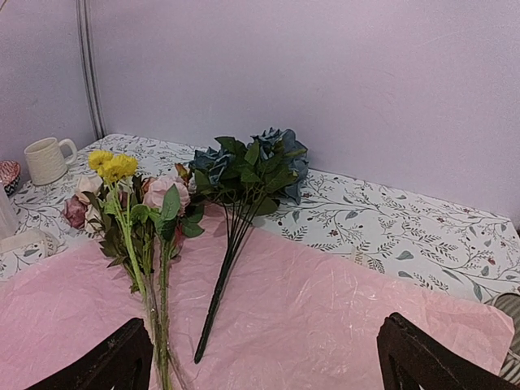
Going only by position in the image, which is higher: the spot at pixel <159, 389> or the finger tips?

the finger tips

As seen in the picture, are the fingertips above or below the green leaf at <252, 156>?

below

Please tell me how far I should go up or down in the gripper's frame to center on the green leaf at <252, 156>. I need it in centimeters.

down: 4.7

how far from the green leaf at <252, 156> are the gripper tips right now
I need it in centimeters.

36.7

